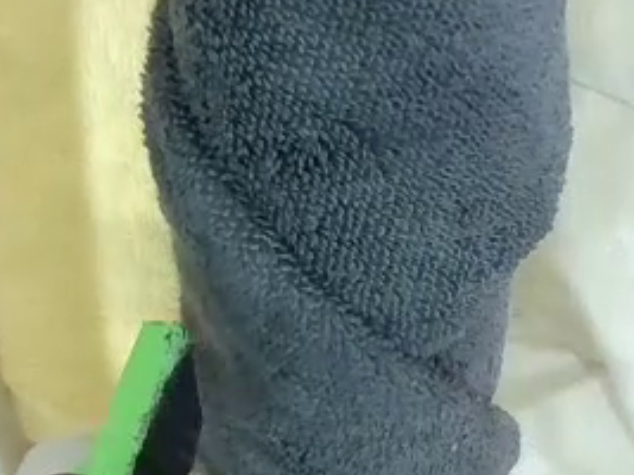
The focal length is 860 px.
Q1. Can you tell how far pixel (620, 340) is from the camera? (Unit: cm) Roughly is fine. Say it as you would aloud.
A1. thirty centimetres

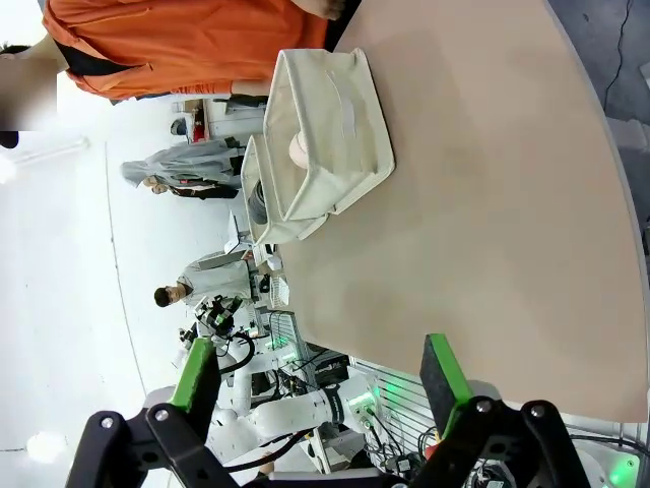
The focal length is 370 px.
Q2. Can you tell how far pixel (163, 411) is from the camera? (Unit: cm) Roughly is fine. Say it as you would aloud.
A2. nine centimetres

